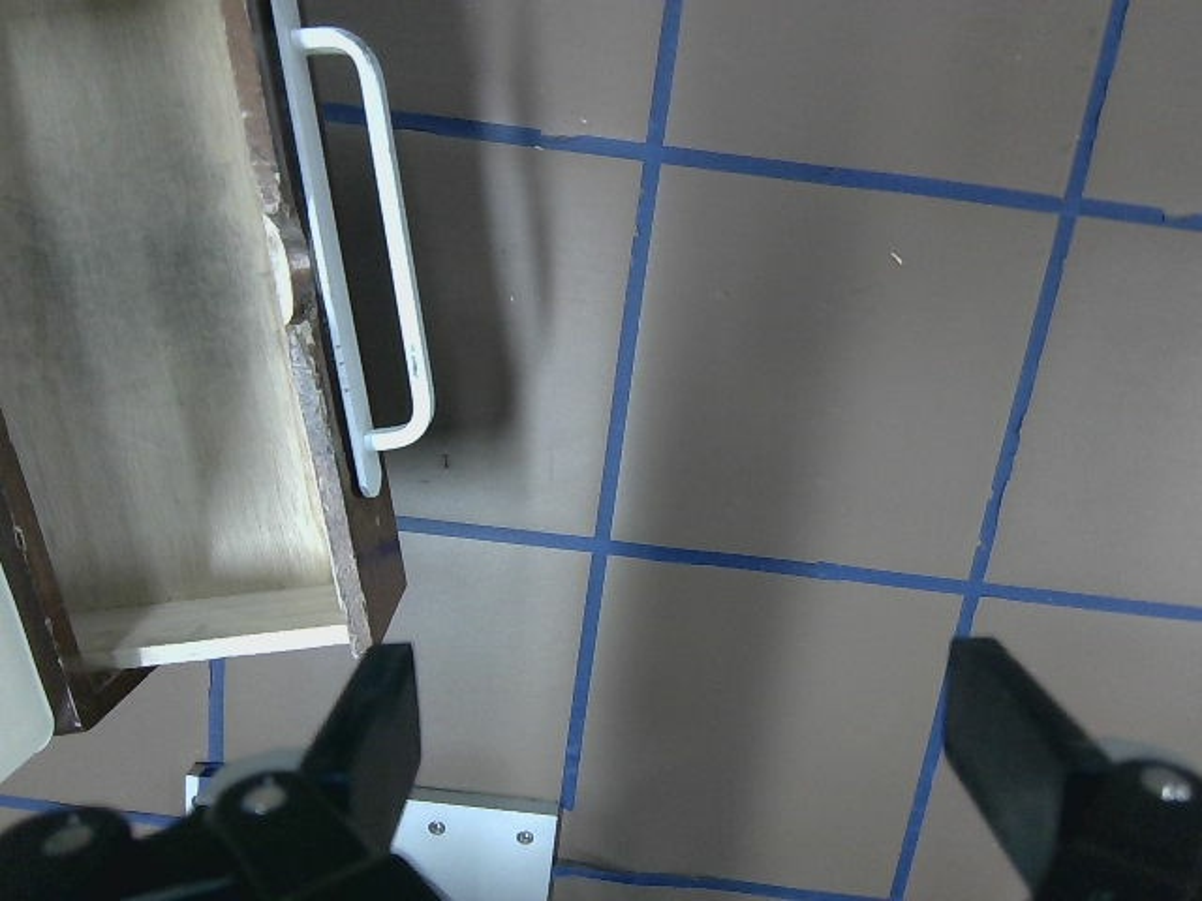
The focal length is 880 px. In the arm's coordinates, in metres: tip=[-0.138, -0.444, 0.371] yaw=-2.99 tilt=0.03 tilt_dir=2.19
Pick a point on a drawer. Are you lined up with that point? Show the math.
Drawer: pixel (190, 517)
Going straight down, the gripper lands at: (640, 366)
Offset right in the image ≈ -0.215 m
Offset up in the image ≈ -0.050 m
Image right, in the arm's axes = (cos(yaw), sin(yaw)) = (cos(-2.99), sin(-2.99)) = (-0.989, -0.151)
Image up, in the arm's axes = (-sin(yaw), cos(yaw)) = (0.151, -0.989)
Move = offset right × image right + offset up × image up = -0.215 × (-0.989, -0.151) + (-0.050) × (0.151, -0.989) = (0.205, 0.082) m
Goal = tip + move = (-0.138, -0.444) + (0.205, 0.082) = (0.067, -0.362) m
Distance to move = √(0.205² + 0.082²) = 0.221 m
Lined up (within 0.02 m)? 0.221 ≥ 0.02, so no
